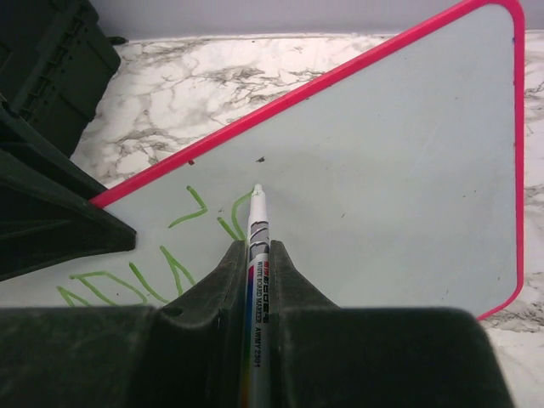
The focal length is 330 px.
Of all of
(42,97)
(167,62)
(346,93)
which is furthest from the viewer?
(167,62)

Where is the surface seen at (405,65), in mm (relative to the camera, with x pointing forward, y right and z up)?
(174, 69, 73)

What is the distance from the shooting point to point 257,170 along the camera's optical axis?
0.184m

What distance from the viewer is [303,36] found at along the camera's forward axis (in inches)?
21.05

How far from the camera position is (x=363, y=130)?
185 mm

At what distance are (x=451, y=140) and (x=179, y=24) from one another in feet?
1.789

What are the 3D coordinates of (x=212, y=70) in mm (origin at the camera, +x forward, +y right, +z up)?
(550, -103, 224)

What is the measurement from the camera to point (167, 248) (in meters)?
0.194

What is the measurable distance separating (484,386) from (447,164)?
0.667 ft

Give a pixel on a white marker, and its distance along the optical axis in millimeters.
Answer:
(257,221), 153 millimeters

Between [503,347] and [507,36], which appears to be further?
[503,347]

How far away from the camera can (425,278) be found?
0.857 ft

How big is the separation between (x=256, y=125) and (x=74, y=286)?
138 mm

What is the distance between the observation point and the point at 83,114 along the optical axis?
21.34 inches

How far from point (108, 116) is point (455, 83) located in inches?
21.35

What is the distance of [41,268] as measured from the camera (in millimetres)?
162

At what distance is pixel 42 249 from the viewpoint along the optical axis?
0.528ft

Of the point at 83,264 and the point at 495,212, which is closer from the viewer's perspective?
the point at 83,264
